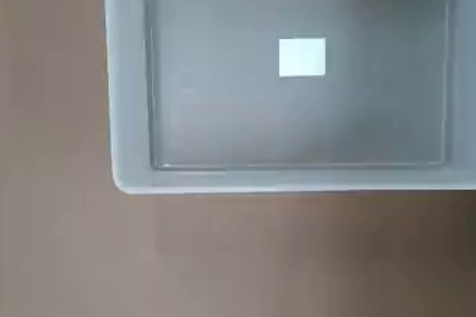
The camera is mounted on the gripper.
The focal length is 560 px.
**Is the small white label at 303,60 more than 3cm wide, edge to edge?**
yes

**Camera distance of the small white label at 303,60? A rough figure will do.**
approx. 22in

